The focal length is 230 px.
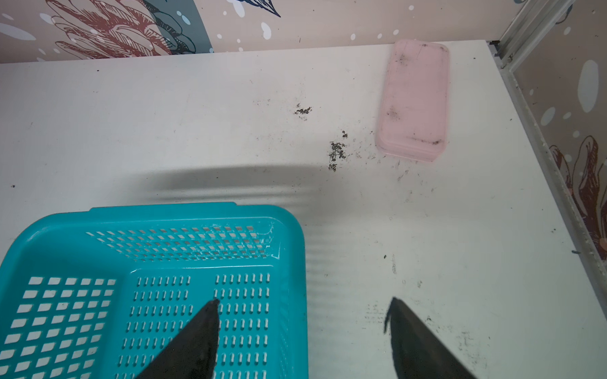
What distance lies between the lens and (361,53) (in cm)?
41.2

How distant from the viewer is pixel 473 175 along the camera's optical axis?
1.032 feet

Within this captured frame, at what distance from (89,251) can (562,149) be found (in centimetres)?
64.5

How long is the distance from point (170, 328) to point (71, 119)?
38.7 cm

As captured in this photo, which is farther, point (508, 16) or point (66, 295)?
point (508, 16)

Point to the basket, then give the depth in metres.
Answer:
[157,213], 0.213 metres

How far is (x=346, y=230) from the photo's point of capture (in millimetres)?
299

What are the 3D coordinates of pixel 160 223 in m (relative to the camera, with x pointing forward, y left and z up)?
(0.214, 0.133, -0.029)

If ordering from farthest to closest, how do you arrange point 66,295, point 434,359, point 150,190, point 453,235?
point 150,190, point 453,235, point 66,295, point 434,359

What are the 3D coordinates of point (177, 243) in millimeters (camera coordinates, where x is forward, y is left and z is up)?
(247, 135, -54)

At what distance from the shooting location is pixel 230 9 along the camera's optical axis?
1.271 feet

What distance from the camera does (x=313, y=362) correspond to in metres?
0.252

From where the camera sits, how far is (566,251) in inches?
10.78

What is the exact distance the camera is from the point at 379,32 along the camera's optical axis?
0.413 metres

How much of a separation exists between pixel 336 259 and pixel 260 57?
0.366 m

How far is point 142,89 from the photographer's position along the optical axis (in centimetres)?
41.2

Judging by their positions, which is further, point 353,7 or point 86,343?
point 353,7

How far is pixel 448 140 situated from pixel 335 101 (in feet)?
0.591
